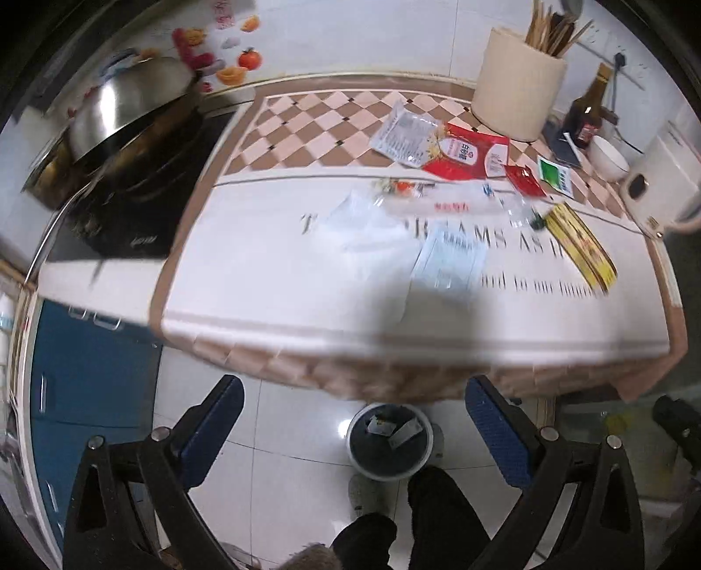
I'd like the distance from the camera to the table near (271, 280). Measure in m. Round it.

0.32 m

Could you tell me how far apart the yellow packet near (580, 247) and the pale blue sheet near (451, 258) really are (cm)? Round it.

23 cm

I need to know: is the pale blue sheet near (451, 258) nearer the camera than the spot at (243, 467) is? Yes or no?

yes

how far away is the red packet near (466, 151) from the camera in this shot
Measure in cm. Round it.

40 cm

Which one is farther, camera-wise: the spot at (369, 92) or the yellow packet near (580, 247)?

the spot at (369, 92)

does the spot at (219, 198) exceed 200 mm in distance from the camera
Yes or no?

yes

